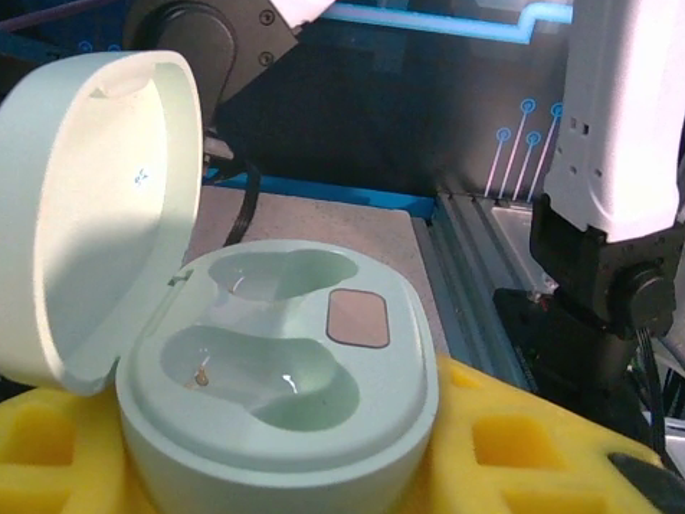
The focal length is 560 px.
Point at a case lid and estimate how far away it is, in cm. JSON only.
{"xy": [81, 206], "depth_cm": 8.5}
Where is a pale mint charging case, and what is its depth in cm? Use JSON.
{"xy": [277, 379], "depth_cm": 7.4}
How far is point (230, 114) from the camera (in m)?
0.70
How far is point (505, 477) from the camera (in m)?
0.06
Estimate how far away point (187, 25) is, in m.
0.21
